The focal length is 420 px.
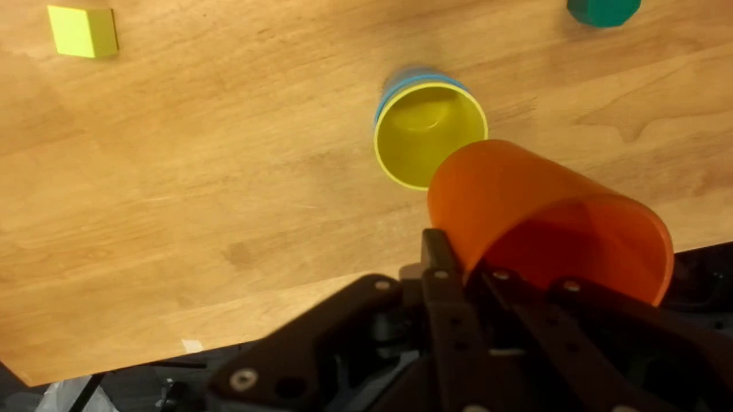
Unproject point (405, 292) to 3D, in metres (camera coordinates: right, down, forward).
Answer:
(0.011, 0.025, 0.127)

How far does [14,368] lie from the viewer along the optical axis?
1.820ft

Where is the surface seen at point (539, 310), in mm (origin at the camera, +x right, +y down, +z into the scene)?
(41, 25, 102)

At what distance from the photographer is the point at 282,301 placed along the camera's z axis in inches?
19.55

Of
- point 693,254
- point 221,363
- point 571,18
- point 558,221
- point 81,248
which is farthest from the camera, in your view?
point 221,363

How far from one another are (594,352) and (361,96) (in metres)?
0.32

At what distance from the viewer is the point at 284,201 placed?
426mm

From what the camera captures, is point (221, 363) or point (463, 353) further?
point (221, 363)

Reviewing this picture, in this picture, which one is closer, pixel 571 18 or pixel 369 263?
pixel 571 18

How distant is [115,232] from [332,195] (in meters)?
0.23

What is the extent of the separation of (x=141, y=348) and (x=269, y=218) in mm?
270

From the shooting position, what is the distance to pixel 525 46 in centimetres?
34.9

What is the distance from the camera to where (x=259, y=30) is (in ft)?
1.12

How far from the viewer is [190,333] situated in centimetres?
52.4

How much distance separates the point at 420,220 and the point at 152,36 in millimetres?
292

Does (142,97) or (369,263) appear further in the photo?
(369,263)

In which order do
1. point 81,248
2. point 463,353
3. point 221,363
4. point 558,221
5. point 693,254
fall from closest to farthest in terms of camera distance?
point 463,353, point 558,221, point 81,248, point 693,254, point 221,363

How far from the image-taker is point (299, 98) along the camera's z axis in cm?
37.1

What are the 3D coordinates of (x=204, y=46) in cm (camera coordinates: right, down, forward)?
(-13.6, -13.5, 34.7)

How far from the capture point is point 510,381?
8.6 centimetres

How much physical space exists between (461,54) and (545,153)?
127 mm

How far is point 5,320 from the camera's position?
20.00 inches

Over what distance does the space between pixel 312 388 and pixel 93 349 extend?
1.911 feet
